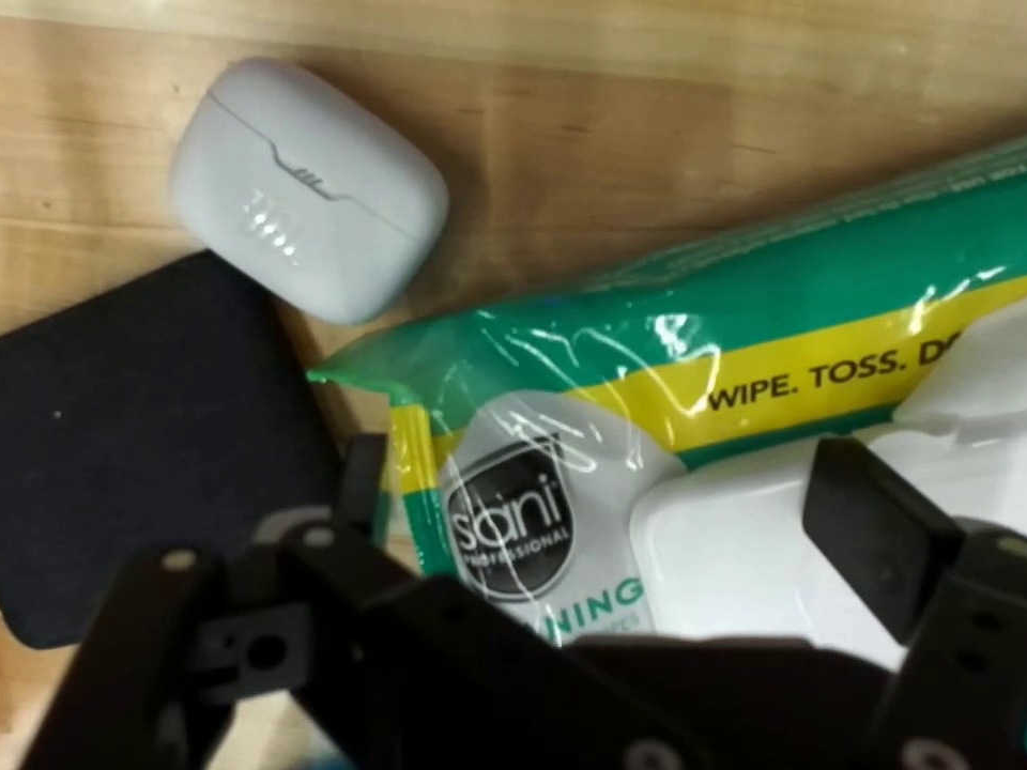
**Question:** depth from camera for the black emblem
Give it in cm.
**Answer:** 16 cm

**Question:** I need the width of the small case. Give it in cm.
**Answer:** 6 cm

**Question:** Say the depth of the white lid. Give it in cm.
**Answer:** 16 cm

